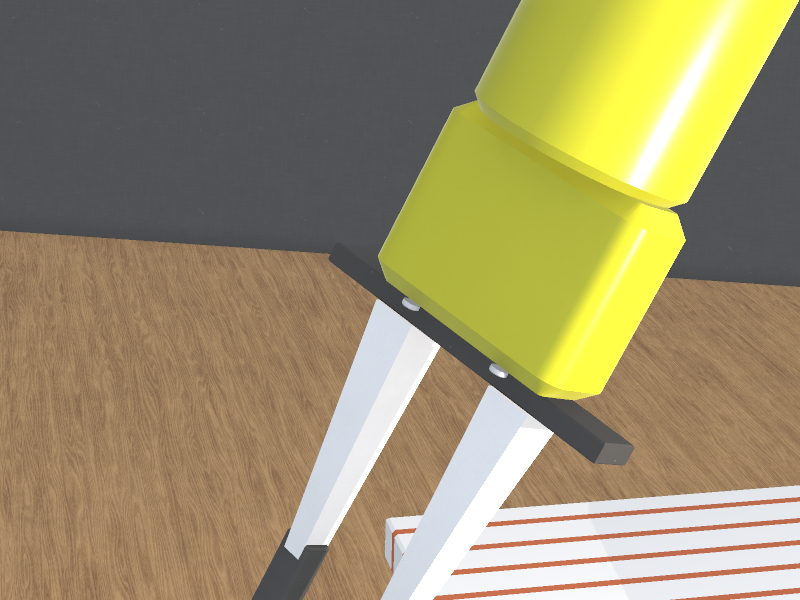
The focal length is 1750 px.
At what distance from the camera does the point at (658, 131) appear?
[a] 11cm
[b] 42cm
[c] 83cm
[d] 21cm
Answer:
b
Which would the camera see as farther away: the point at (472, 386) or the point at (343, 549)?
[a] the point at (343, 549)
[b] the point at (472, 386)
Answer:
b
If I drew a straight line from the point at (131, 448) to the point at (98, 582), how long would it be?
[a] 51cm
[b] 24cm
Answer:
a
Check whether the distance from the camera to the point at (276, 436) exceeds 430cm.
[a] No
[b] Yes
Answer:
a
